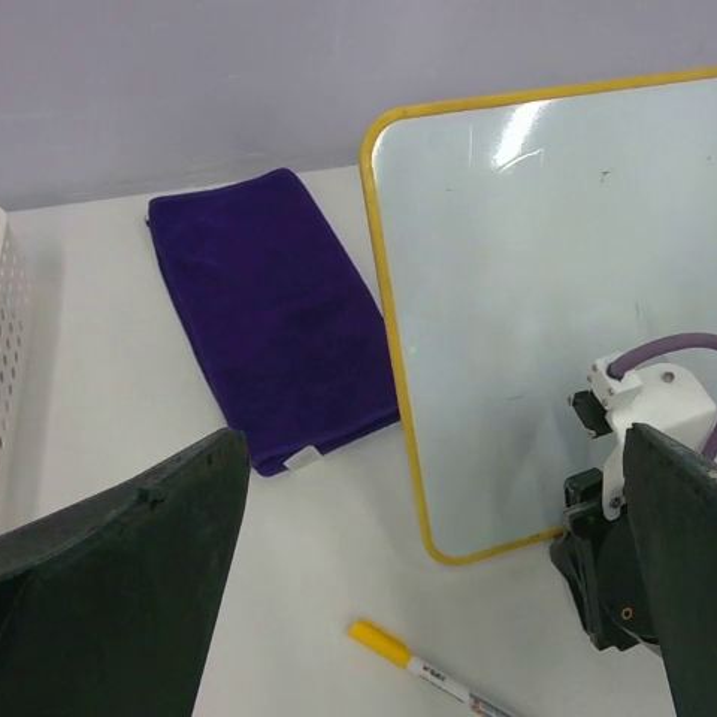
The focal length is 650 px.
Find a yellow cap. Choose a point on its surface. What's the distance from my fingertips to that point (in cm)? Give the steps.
Where the fingertips would meet: at (433, 442), depth: about 14.9 cm
Yellow cap: at (368, 634), depth: about 39.9 cm
Ahead = object depth - fingertip depth = 39.9 - 14.9 = 25.0 cm
Right of the fingertips: about -4.4 cm
Down from the fingertips: about 15.1 cm
Distance = sqrt(ahead^2 + right^2 + down^2) = sqrt(25.0^2 + (-4.4)^2 + 15.1^2) = 29.5 cm
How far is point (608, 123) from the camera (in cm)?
35.6
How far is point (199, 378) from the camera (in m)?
0.509
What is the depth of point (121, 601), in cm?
9.1
